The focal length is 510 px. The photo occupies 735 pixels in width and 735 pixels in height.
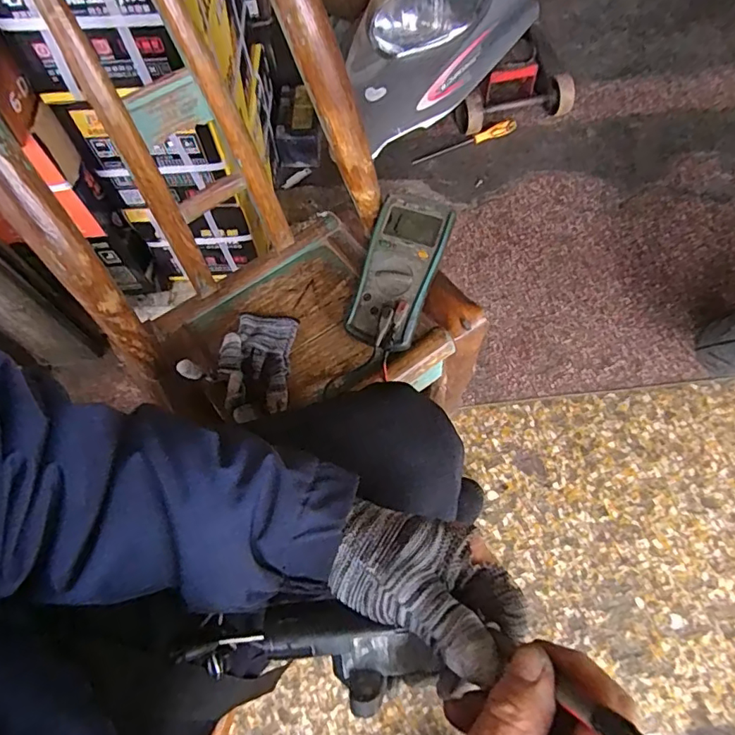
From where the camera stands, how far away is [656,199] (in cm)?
112.1

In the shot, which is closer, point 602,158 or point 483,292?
point 483,292

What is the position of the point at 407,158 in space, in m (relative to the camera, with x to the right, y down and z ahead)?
(0.092, -0.474, 1.160)

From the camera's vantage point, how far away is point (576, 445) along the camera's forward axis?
88.8 centimetres

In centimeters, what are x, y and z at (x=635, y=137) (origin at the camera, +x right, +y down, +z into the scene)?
(62.3, -53.6, 118.6)

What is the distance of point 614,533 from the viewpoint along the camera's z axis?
32.66 inches

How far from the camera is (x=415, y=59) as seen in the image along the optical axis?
107.5 cm

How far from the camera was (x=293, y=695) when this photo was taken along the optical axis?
74.8 centimetres

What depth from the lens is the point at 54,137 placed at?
68.1cm

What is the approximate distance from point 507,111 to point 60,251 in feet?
3.571

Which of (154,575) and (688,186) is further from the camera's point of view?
(688,186)

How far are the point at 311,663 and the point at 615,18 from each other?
1.710 metres

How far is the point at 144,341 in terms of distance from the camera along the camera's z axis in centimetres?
54.9

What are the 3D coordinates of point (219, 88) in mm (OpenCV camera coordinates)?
(-143, -271, 495)

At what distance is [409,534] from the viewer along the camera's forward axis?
28.2 cm

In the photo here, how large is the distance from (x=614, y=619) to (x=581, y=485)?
0.204 meters

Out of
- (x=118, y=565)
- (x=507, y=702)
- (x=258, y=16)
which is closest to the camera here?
(x=507, y=702)

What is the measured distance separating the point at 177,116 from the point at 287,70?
0.763m

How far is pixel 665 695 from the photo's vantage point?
29.23 inches

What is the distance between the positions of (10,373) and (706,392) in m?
1.034

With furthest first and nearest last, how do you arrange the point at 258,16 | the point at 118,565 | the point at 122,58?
the point at 258,16
the point at 122,58
the point at 118,565

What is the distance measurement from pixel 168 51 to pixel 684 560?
101.7 centimetres
